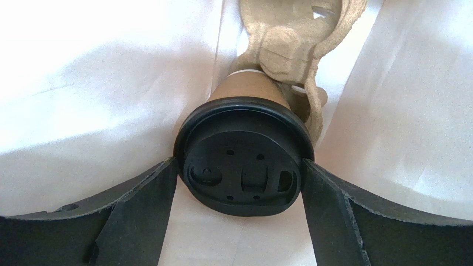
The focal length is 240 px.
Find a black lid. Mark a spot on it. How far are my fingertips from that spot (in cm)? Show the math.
Where the fingertips would meet: at (238, 165), depth ~ 14.9 cm
Black lid: at (244, 144), depth ~ 12.8 cm
Ahead = object depth - fingertip depth = 12.8 - 14.9 = -2.1 cm
Right of the fingertips ~ 0.3 cm
Down from the fingertips ~ -1.4 cm
Straight-line distance = sqrt(ahead**2 + right**2 + down**2) = sqrt((-2.1)**2 + 0.3**2 + (-1.4)**2) = 2.5 cm
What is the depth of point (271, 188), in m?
0.140
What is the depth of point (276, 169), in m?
0.135
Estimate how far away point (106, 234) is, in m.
0.070
